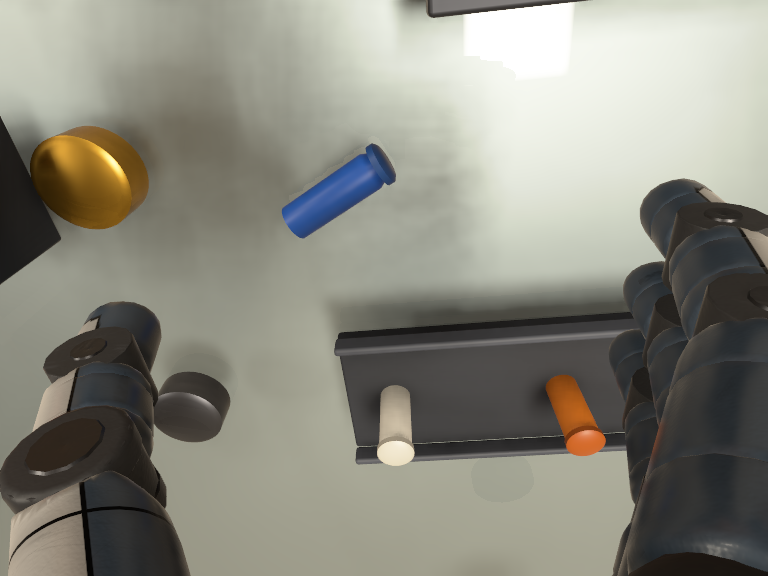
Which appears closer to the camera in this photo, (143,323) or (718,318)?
(718,318)

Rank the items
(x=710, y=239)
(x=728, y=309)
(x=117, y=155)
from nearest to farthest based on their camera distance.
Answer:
(x=728, y=309) < (x=710, y=239) < (x=117, y=155)

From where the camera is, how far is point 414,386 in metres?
0.286

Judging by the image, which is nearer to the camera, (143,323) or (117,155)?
(143,323)

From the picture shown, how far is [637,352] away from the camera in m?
0.133

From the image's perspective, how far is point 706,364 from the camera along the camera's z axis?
6.2 centimetres

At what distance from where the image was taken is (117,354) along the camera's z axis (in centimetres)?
11.0

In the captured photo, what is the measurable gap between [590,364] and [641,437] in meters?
0.177

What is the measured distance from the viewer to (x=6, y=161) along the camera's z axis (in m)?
0.216

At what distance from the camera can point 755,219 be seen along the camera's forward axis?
9.3 centimetres

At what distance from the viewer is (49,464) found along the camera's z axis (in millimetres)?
81

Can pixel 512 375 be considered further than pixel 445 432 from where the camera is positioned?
No

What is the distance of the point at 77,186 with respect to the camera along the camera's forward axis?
21.2 centimetres

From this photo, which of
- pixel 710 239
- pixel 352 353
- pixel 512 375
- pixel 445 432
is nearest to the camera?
pixel 710 239

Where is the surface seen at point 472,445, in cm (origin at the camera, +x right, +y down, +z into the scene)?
(5.7, 10.2, 30.6)

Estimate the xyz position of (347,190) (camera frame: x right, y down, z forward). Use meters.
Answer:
(-0.016, -0.044, 0.213)

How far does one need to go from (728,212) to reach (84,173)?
235 millimetres

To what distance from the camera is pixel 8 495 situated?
77 millimetres

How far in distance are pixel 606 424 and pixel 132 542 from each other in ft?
0.973

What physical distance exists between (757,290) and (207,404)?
0.910 ft

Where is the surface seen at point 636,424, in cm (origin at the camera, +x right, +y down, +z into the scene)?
(6.1, 3.3, 11.4)

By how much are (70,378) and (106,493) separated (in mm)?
39

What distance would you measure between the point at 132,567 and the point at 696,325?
91mm
